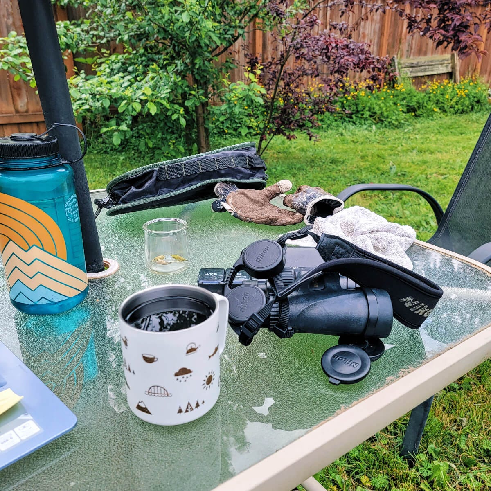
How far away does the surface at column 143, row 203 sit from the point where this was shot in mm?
958 mm
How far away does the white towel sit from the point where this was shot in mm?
840 mm
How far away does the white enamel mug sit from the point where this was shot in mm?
513 mm
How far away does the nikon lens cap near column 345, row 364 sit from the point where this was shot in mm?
600 mm
